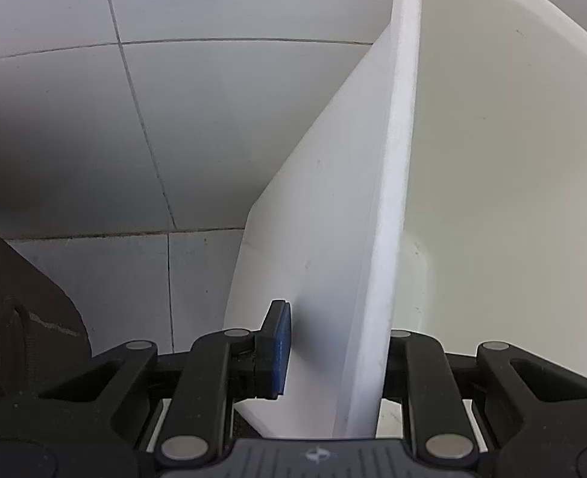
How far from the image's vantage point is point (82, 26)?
169 millimetres

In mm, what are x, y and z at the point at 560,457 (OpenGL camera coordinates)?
(39, -33, -50)

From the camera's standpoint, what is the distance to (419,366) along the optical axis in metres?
0.085

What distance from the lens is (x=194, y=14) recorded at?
176mm

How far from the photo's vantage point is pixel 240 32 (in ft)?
0.632

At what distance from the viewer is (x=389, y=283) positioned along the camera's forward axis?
0.320 feet

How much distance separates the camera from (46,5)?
15.2cm

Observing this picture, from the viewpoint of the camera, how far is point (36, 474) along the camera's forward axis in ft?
0.157

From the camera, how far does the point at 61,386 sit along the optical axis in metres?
0.074

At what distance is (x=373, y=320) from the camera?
9.5 centimetres
